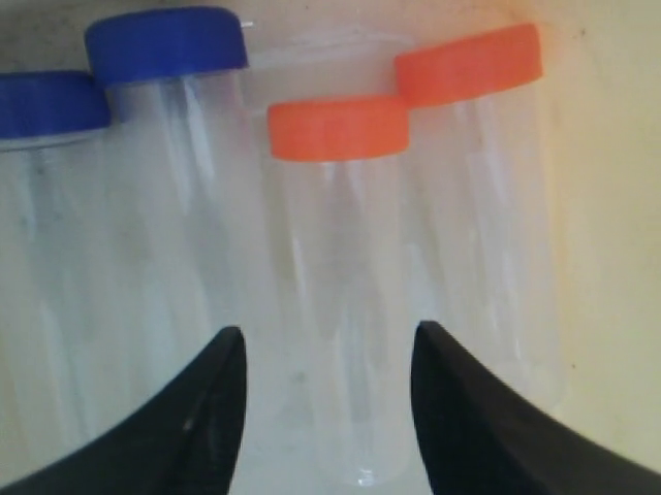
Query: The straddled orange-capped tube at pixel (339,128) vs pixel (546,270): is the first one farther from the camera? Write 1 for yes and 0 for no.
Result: 0
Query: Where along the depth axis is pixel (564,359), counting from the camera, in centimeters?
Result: 16.9
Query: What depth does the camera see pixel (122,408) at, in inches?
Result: 5.9
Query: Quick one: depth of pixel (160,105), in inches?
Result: 5.2
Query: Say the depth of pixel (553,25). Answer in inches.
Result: 5.6
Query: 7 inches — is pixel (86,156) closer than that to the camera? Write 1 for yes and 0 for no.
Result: 1
